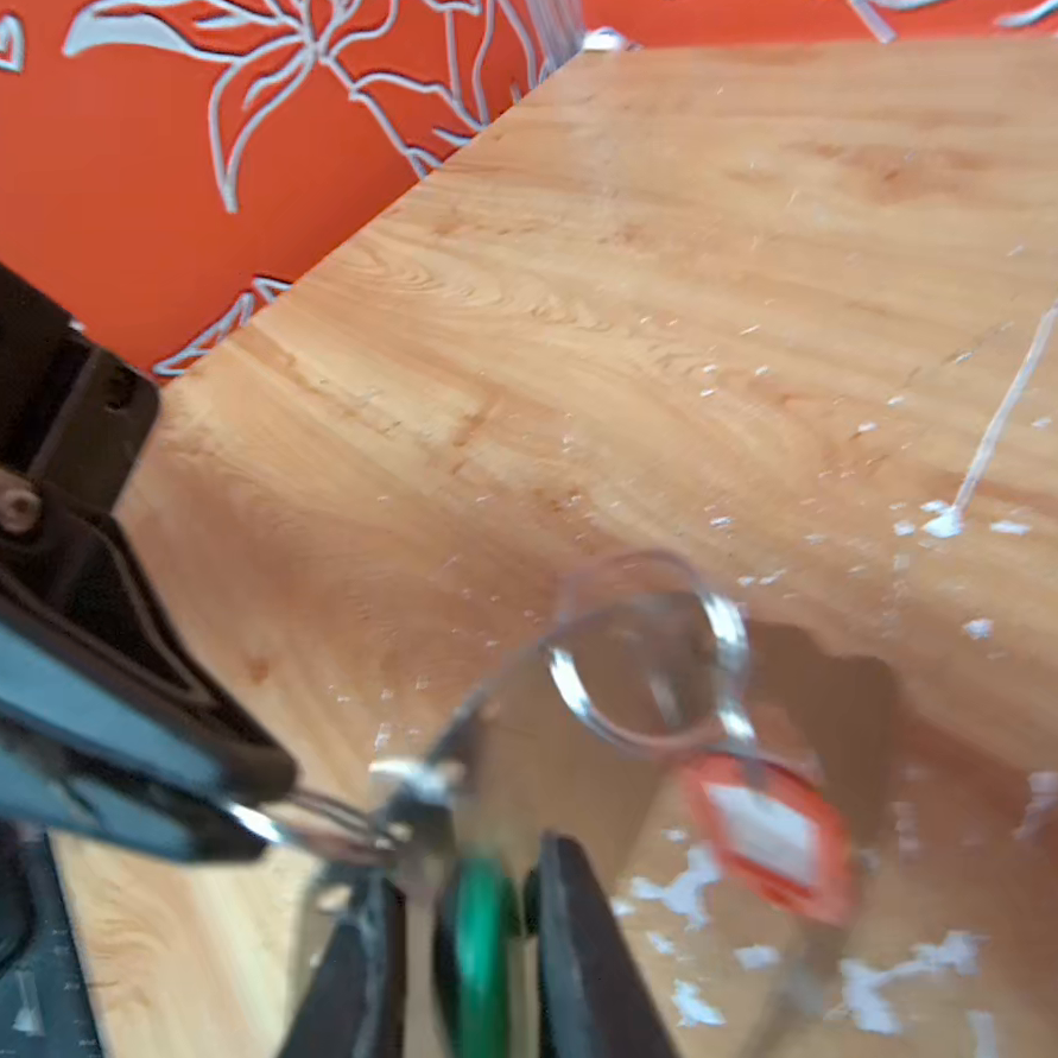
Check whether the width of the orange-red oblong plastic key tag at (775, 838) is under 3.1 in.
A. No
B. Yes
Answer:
B. Yes
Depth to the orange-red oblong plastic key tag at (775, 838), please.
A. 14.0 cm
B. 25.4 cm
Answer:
B. 25.4 cm
